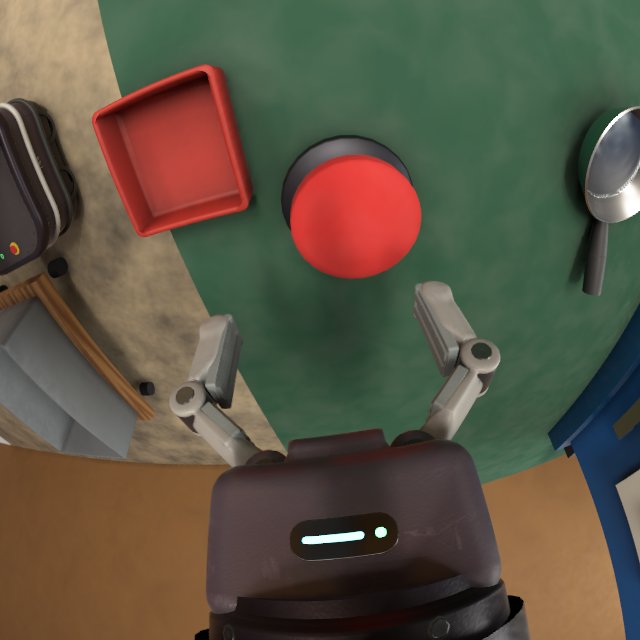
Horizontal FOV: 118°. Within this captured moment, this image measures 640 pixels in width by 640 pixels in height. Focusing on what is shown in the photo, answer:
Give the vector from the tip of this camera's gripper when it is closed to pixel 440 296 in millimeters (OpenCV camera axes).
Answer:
(41, -5, -16)

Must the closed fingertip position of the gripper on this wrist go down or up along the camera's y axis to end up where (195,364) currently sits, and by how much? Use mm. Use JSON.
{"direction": "down", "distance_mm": 18}

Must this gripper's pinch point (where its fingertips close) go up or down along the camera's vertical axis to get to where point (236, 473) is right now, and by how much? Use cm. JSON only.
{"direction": "down", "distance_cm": 3.5}

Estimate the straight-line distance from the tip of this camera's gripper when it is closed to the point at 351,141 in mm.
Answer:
114

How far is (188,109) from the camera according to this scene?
0.479 feet

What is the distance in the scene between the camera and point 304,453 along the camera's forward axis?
0.06 metres

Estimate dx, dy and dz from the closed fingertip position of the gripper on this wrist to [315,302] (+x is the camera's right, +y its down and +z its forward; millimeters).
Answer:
(-6, -11, 140)

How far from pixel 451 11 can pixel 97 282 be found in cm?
144.8

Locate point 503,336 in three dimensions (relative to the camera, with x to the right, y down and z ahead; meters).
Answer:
(0.206, 0.019, 0.308)

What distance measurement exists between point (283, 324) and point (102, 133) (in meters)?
0.21

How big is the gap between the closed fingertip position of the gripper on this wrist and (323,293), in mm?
135

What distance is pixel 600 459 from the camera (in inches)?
15.64

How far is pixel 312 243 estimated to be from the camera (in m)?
0.17

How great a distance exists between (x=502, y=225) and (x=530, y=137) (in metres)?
0.08

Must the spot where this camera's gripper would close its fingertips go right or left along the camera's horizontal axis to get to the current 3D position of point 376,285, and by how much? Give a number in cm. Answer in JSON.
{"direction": "right", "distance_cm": 4.5}

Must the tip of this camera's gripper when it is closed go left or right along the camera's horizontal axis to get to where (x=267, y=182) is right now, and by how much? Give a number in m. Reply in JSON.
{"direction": "left", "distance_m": 0.036}

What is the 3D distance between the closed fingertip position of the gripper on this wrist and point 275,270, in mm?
126

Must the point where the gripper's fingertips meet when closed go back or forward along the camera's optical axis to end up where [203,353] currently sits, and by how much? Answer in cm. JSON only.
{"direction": "back", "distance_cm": 1.9}

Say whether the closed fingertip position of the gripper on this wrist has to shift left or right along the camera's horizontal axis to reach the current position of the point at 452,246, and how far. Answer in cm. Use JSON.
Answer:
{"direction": "right", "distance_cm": 10.4}

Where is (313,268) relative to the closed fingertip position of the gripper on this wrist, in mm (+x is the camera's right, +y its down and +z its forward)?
(-7, -36, 117)
